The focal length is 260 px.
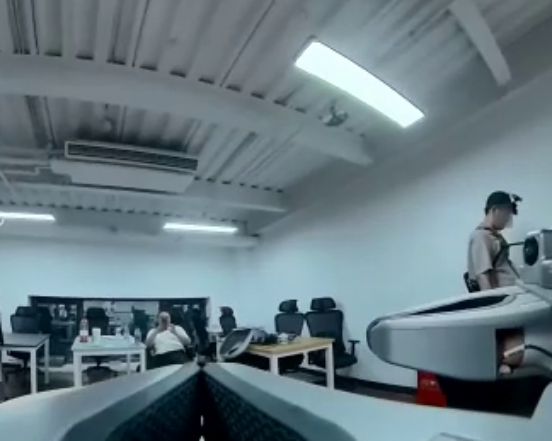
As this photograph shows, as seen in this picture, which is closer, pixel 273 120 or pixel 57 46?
pixel 57 46

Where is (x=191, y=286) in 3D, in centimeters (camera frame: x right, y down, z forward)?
(-163.7, 132.8, 478.4)

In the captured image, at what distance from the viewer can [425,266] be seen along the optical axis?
8.832ft

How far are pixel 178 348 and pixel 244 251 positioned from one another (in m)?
2.800

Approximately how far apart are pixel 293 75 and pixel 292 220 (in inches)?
103.04

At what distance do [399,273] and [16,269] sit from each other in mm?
5805

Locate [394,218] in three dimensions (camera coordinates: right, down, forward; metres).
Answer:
(1.378, -0.031, 3.030)

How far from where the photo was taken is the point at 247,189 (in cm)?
403.4

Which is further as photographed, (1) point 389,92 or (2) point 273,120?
(2) point 273,120

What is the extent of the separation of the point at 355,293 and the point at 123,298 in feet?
12.580

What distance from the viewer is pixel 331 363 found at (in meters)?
2.499

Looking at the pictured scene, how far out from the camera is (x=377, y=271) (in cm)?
314.6

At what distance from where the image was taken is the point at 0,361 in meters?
1.911

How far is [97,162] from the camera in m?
2.159

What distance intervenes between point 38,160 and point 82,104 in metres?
0.812

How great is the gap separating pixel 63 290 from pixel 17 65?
3806 mm

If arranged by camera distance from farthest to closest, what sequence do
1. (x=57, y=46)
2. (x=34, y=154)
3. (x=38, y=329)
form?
(x=38, y=329)
(x=34, y=154)
(x=57, y=46)

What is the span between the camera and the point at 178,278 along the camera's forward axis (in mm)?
4660

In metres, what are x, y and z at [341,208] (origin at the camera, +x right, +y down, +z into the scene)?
(0.905, -0.167, 3.655)

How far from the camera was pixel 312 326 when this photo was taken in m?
3.321

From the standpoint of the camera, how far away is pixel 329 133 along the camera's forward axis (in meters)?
2.792

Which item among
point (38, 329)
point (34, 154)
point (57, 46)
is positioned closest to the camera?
point (57, 46)

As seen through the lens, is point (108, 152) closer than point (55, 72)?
No
